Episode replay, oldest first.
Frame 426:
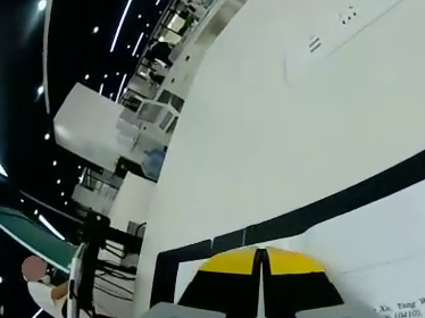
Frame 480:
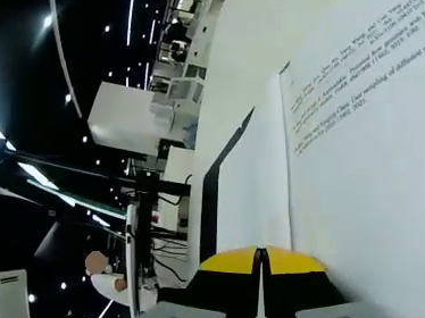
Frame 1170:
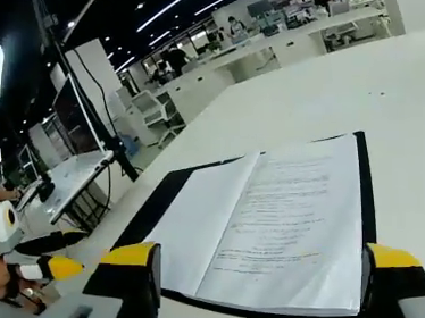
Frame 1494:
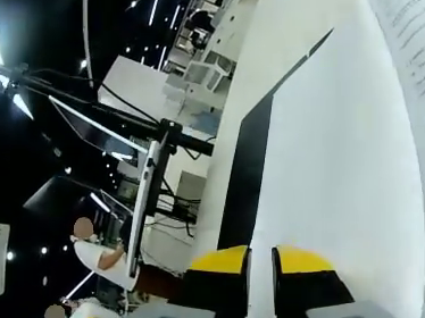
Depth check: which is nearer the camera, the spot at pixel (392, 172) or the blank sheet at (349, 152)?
The spot at pixel (392, 172).
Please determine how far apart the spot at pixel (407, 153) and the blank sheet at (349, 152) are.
~0.048 metres.
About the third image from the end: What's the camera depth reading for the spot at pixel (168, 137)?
~4.267 metres.
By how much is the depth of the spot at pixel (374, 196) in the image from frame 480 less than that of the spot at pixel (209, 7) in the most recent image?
4.873 metres.
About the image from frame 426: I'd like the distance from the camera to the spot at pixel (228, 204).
~0.212 metres.
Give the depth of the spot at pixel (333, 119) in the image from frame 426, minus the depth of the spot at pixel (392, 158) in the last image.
0.033 metres.
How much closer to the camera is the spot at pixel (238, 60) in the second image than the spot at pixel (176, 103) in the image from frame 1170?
2.680 metres.
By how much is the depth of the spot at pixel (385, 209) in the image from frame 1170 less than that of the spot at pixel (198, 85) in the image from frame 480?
2.823 metres.
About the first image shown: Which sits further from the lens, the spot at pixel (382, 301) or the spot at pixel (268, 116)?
The spot at pixel (268, 116).
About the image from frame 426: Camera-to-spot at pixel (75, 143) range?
~4.050 metres.
